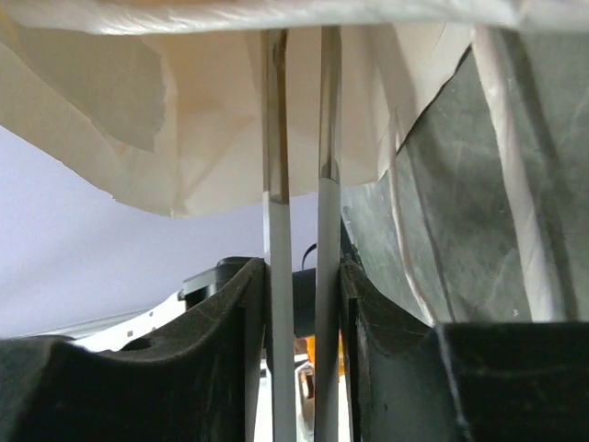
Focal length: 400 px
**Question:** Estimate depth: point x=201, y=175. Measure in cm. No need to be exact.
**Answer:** Close to 20 cm.

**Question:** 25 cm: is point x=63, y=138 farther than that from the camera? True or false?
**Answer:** False

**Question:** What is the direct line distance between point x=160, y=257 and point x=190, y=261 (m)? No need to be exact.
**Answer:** Looks like 0.05 m.

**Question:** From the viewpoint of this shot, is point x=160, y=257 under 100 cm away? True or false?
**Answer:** True

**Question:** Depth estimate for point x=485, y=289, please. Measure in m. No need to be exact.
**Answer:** 0.10 m.

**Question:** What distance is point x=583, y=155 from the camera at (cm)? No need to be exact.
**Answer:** 6 cm from the camera.

